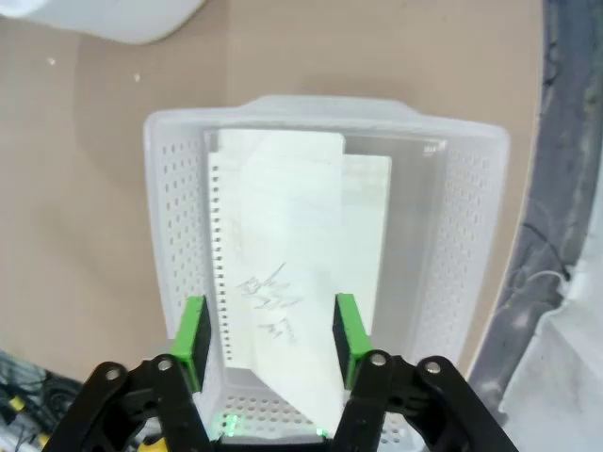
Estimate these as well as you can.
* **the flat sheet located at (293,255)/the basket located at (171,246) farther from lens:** the flat sheet
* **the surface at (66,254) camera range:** 298 millimetres
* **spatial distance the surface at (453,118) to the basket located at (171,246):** 229 millimetres
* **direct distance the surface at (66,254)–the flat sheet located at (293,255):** 238 millimetres
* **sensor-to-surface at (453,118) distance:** 240 millimetres
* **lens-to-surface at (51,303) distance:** 322 millimetres
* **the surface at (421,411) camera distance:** 91 millimetres
